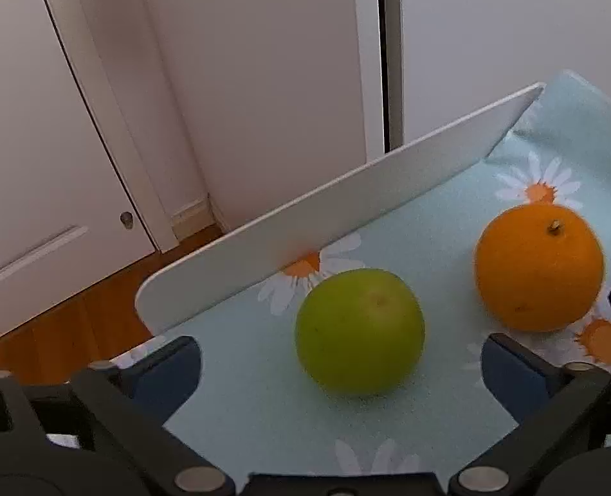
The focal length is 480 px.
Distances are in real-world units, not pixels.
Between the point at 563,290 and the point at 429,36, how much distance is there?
0.663ft

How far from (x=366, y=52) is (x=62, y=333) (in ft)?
3.914

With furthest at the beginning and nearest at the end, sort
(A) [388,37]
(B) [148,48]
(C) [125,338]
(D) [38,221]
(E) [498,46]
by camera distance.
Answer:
(C) [125,338] > (D) [38,221] > (B) [148,48] > (E) [498,46] > (A) [388,37]

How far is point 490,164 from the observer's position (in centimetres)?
27.6

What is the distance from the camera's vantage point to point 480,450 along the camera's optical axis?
172mm

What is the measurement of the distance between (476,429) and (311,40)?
277 millimetres

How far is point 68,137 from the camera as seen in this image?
0.965 meters

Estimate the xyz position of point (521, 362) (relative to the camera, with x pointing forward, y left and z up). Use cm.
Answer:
(10.9, -5.3, -2.9)

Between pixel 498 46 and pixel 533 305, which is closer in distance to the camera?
pixel 533 305

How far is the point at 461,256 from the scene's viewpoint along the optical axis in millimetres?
236

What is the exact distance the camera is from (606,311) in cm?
20.0

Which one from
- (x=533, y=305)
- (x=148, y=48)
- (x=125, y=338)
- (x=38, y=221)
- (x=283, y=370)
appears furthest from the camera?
(x=125, y=338)

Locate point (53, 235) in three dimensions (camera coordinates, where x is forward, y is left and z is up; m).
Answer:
(1.099, 0.642, 0.027)

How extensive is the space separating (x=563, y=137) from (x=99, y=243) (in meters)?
1.177

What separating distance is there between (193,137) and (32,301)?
2.138 feet

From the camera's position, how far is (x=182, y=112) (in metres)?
1.055

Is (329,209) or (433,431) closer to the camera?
(433,431)

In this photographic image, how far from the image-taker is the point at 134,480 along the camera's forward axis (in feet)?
0.201

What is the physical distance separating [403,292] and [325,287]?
0.030 metres

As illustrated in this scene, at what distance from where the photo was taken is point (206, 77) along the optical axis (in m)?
0.673

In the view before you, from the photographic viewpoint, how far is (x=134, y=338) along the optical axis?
3.779 ft

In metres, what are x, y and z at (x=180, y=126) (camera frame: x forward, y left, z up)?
(1.115, 0.307, 0.291)

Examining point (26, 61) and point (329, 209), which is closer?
point (329, 209)
